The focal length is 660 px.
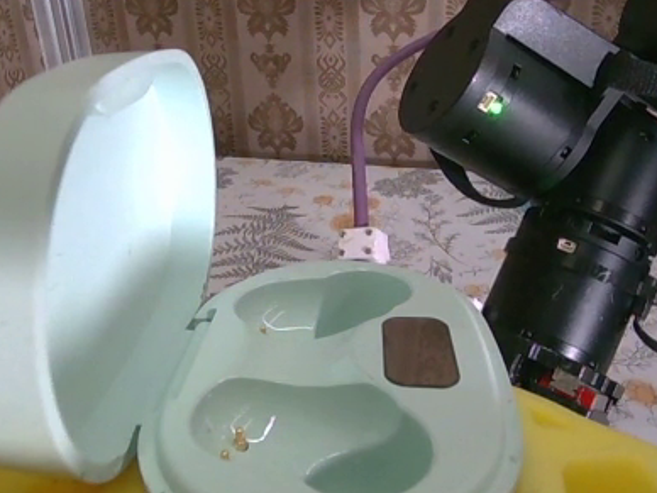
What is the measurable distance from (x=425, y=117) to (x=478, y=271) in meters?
0.268

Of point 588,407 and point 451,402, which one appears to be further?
point 588,407

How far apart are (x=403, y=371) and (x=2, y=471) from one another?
0.043 m

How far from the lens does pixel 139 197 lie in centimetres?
9.0

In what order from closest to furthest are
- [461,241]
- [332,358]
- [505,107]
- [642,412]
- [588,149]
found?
[332,358] < [505,107] < [588,149] < [642,412] < [461,241]

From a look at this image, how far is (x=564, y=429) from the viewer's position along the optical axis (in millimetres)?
75

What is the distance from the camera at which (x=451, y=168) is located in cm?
30.1

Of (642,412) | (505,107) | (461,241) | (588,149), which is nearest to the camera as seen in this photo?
(505,107)

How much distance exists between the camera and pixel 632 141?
265 mm

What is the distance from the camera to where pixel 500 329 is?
0.249 metres

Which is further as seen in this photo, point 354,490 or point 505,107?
point 505,107

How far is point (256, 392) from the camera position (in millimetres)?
75

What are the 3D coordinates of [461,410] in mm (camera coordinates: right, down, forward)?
(14, 17, 70)

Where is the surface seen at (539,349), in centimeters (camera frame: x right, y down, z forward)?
(7.6, 3.7, 24.2)

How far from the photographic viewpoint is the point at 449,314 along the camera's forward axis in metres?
0.086

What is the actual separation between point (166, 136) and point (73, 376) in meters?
0.038

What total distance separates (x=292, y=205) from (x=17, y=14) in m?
0.402

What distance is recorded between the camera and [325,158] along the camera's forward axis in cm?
77.2

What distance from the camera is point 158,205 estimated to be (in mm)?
95

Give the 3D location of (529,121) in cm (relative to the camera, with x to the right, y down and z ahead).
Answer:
(7.5, -4.7, 24.4)

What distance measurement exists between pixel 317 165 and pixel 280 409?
0.641 meters

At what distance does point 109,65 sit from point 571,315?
234mm

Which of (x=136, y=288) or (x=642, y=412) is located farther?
(x=642, y=412)
